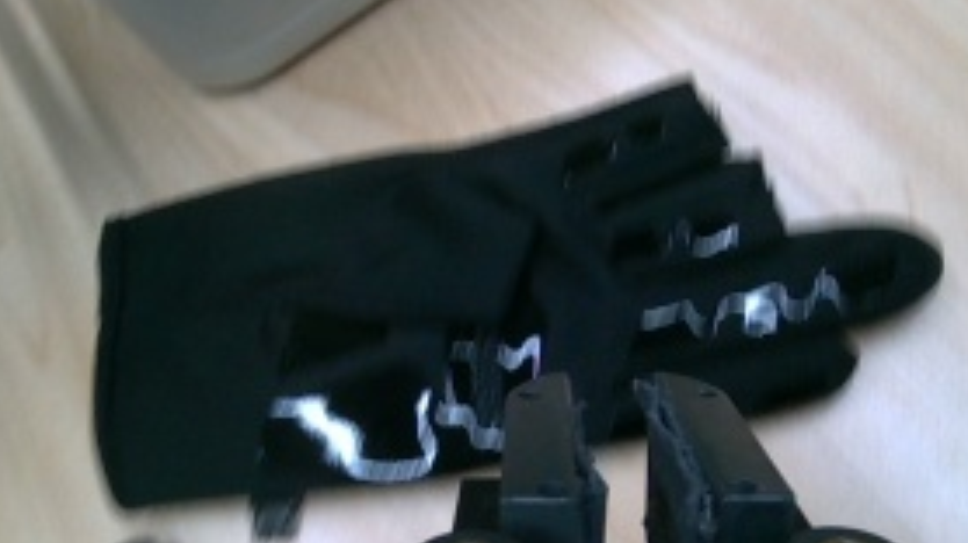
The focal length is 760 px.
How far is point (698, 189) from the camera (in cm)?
19.7
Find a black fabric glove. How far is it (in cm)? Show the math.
Position in the image: (339, 304)
Edges: (99, 398), (781, 227)
Apparent size = √((781 - 99)² + (398 - 227)²) = 703 px
True size ≈ 18.4 cm
Distance from the camera = focal length · true size / apparent size = 760 · 18.4 / 703 = 19.9 cm
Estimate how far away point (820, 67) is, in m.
0.214
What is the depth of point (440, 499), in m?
0.195
